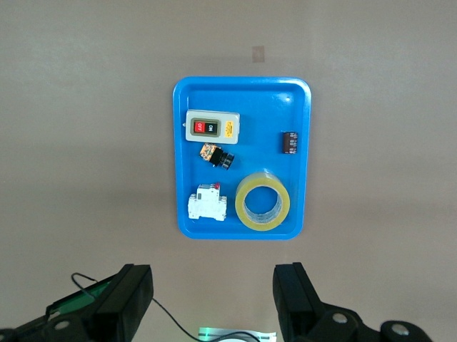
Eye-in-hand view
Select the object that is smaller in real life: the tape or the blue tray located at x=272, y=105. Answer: The tape
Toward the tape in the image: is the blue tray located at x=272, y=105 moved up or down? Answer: Down
